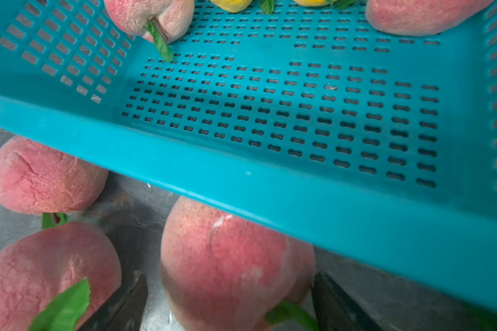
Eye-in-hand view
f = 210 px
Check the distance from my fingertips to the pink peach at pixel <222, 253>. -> Approx. 2.1 centimetres
